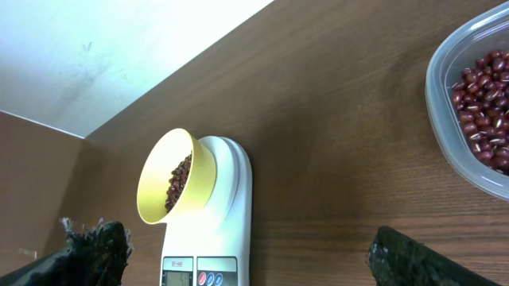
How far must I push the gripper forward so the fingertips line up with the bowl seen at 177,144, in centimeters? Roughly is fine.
Approximately 25cm.
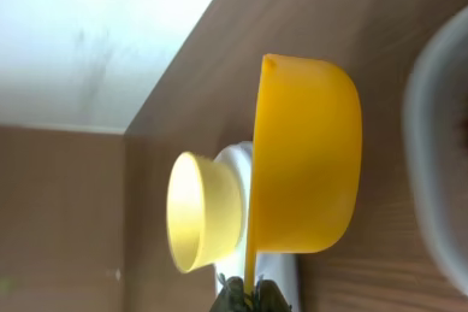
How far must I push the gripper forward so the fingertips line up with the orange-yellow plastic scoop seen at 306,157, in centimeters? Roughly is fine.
Approximately 2cm.
